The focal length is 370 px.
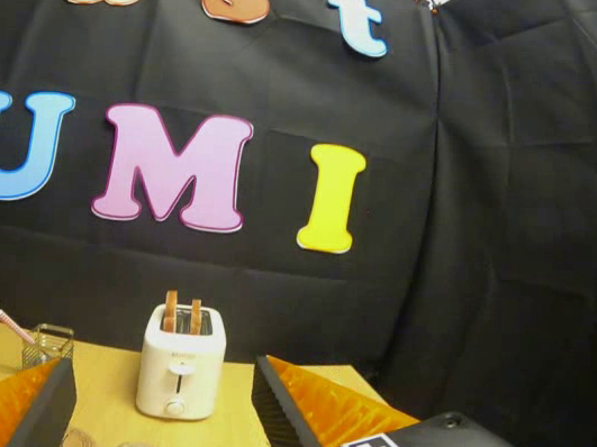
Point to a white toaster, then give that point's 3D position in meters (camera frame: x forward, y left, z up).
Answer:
(179,376), at (0.440, 0.144, -0.240)

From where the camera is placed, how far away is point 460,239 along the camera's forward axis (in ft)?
3.021

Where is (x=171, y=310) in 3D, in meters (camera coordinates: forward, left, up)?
(0.539, 0.192, -0.160)

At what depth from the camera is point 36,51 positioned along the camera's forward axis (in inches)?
25.63

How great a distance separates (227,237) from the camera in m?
0.801

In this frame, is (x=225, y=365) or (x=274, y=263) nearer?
(x=225, y=365)

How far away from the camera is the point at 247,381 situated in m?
0.654

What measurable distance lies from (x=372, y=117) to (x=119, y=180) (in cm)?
65.6

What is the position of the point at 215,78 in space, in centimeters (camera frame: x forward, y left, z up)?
(79.4, 17.5, 39.4)

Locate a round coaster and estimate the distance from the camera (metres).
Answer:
[73,445], 0.291 metres

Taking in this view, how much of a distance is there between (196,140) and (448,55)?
86.6 centimetres

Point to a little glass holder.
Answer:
[47,344]

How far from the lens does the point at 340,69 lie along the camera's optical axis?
35.57 inches

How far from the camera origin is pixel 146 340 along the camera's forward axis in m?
0.450

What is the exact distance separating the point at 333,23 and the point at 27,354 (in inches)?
44.93

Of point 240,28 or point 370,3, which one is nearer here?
point 240,28

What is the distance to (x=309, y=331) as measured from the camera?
875mm

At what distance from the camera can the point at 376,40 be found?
952 mm

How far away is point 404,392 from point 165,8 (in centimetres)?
132.0
